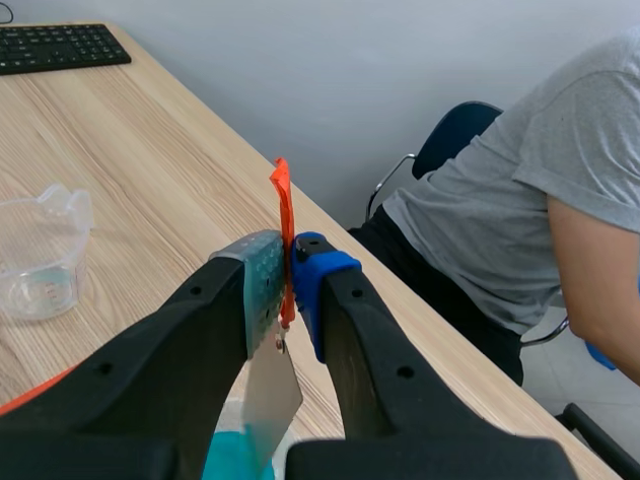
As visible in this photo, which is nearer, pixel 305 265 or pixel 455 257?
pixel 305 265

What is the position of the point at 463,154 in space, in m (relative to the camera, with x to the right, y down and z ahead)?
(0.279, -0.166, 0.768)

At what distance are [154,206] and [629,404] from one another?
179.1 cm

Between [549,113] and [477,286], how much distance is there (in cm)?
32.7

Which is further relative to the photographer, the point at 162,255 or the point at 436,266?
the point at 436,266

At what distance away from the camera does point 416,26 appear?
0.807 m

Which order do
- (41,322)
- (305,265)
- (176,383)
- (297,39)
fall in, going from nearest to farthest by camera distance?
(176,383)
(305,265)
(41,322)
(297,39)

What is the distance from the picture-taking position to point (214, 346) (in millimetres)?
89

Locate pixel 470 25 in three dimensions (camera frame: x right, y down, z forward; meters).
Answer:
(0.311, -0.444, 0.807)

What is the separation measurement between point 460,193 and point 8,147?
70.1cm

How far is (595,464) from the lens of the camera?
1.442 feet

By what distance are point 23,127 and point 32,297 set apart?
325 mm

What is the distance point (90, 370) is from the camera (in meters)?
0.063

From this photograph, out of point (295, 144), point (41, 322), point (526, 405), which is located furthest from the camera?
point (295, 144)

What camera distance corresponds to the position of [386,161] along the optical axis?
41.62 inches

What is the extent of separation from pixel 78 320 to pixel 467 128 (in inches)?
30.96

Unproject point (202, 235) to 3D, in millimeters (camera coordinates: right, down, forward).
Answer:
(-149, -5, 505)

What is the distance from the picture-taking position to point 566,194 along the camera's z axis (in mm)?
524

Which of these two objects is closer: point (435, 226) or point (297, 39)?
point (435, 226)

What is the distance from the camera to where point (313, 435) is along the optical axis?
38.3 cm

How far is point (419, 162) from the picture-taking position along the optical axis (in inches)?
36.47

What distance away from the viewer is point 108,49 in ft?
2.294

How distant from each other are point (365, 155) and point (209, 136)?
1.652ft
